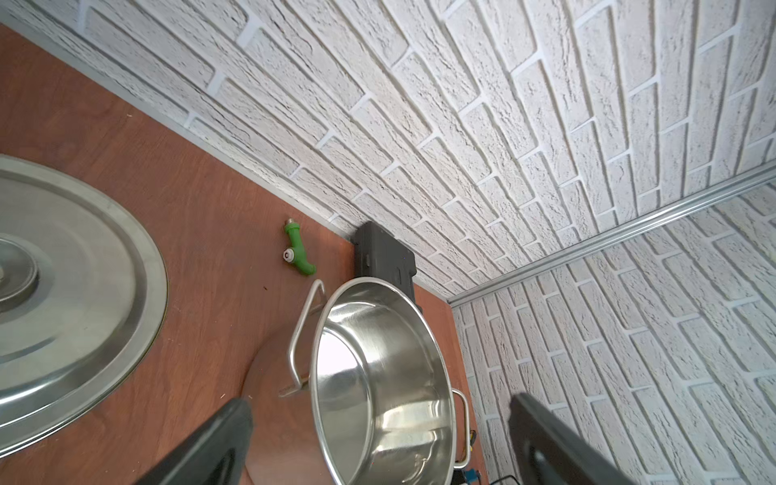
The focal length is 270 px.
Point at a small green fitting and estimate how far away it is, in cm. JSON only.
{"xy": [295, 255], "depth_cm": 48.1}
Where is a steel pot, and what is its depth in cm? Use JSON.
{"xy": [359, 423], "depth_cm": 46.5}
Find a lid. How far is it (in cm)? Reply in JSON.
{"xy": [82, 266], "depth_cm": 27.9}
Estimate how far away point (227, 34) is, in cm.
37.4
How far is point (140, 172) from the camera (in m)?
0.363
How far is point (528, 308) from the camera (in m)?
0.818
